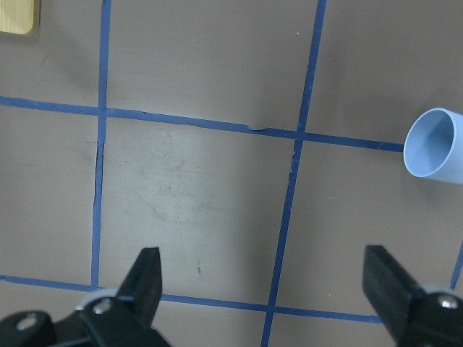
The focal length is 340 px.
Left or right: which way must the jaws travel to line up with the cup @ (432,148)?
right

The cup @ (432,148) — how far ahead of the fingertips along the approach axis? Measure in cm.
26.2

